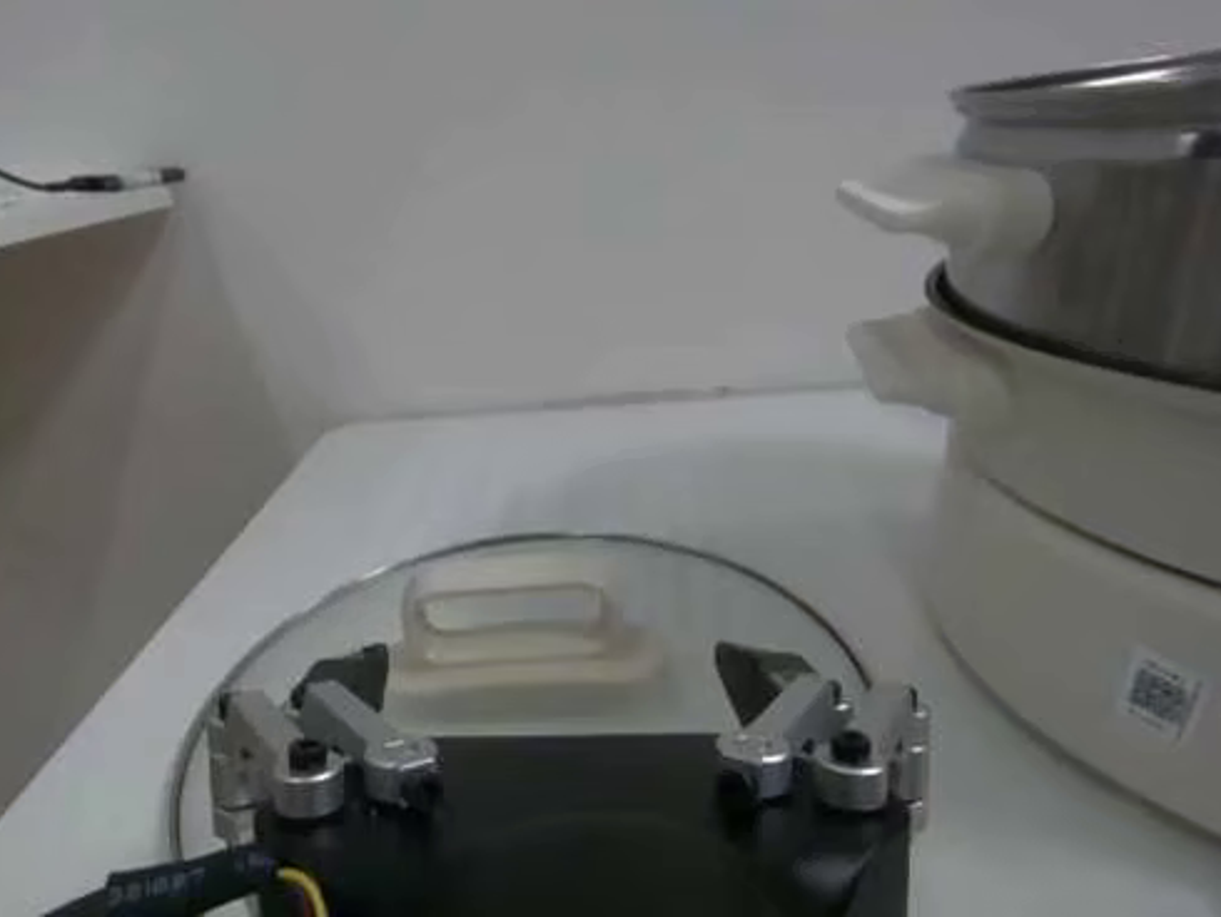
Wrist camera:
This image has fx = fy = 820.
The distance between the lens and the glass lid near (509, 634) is 322 millimetres.
